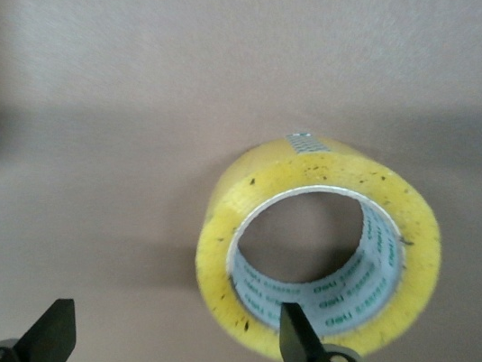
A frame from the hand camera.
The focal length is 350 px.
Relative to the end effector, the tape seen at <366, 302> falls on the right.
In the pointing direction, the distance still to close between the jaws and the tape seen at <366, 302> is 0.4 in.
